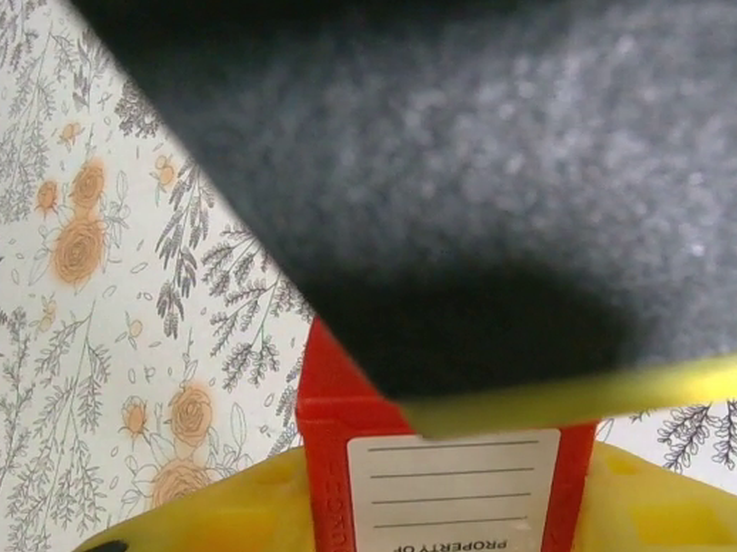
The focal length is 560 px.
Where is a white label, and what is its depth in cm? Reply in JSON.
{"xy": [451, 508], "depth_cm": 7.5}
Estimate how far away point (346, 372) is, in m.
0.071
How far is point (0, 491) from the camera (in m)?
0.316
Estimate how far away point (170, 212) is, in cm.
31.4
